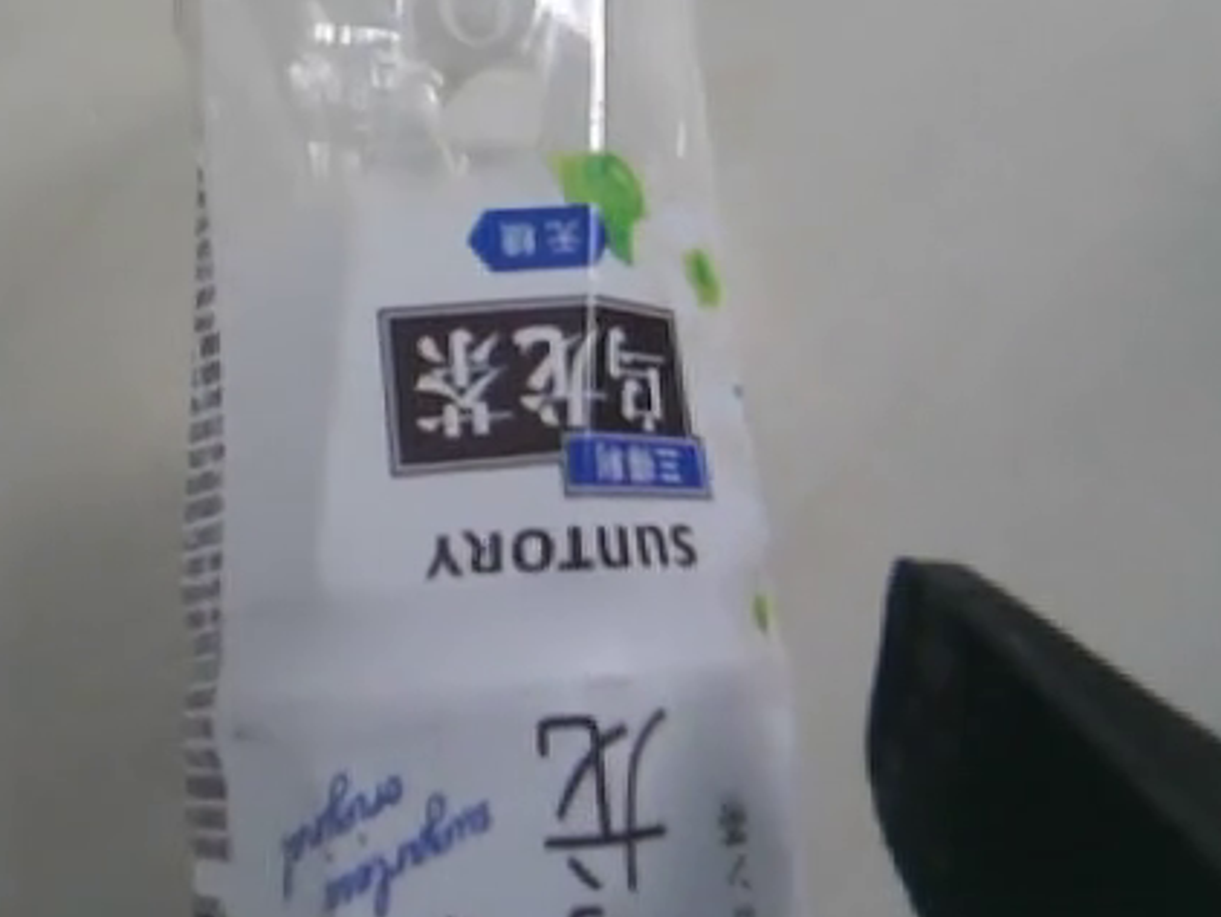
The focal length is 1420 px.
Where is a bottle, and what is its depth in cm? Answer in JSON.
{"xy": [493, 710], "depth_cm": 12.7}
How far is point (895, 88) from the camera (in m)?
0.20
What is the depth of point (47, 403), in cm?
20.8
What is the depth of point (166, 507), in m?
0.20
